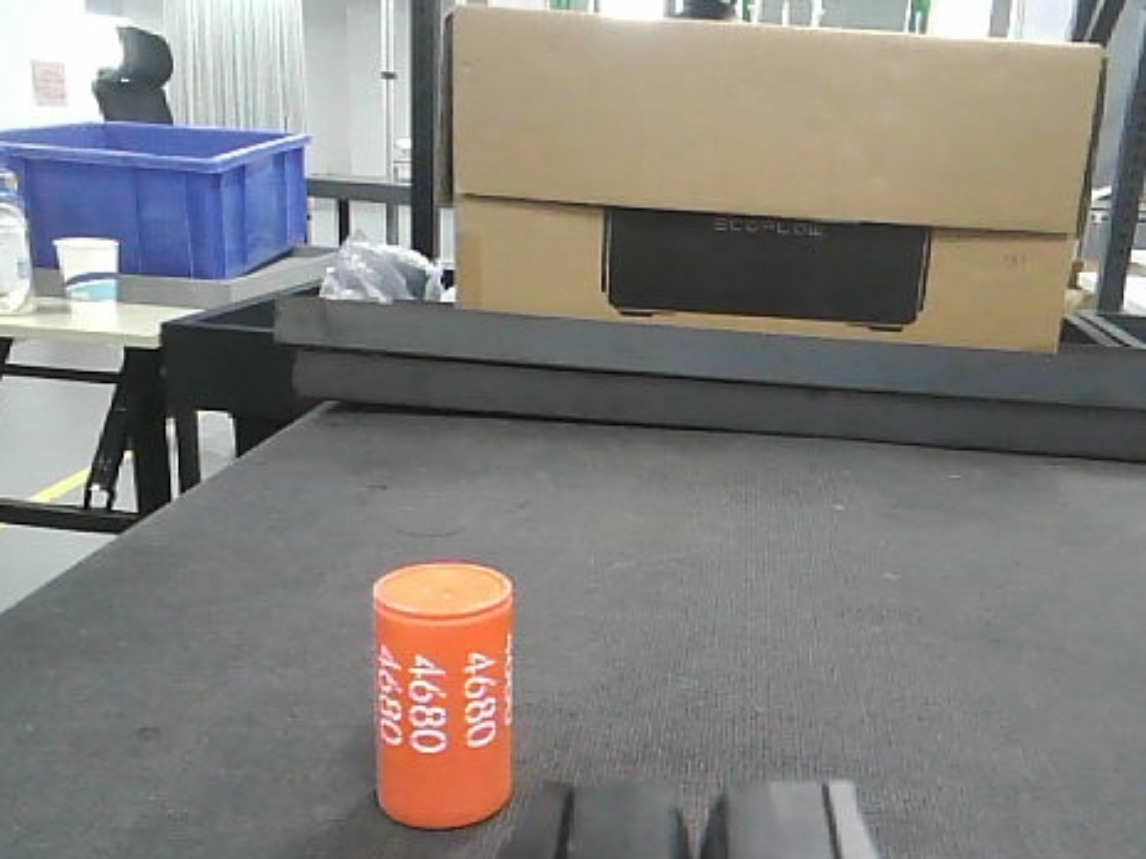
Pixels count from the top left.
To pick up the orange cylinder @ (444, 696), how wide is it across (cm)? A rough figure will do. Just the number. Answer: 4
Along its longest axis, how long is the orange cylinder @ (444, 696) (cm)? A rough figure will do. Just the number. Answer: 9
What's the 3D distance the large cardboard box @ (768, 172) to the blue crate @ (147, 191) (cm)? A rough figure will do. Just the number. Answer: 96
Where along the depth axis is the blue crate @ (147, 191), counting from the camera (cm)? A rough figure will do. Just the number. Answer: 152
